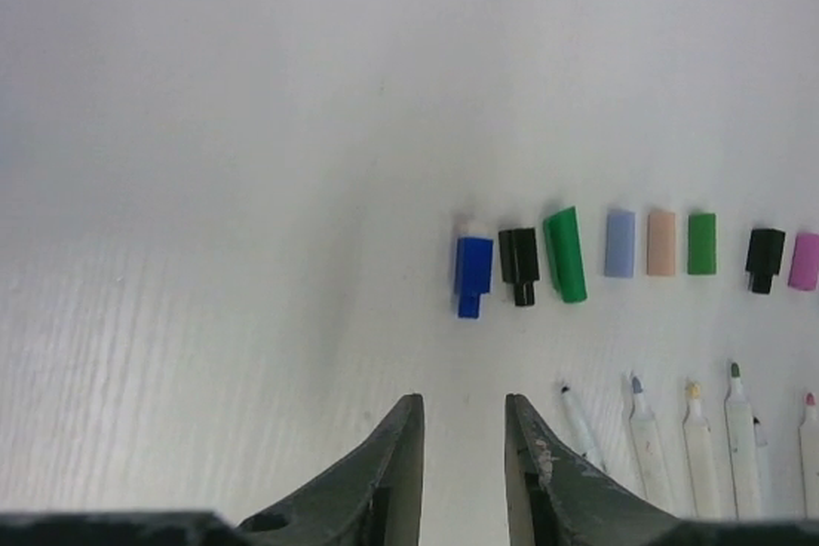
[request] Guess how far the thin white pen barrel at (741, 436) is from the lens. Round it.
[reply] Roughly 12 in.
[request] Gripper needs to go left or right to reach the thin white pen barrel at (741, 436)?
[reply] Looks like right.
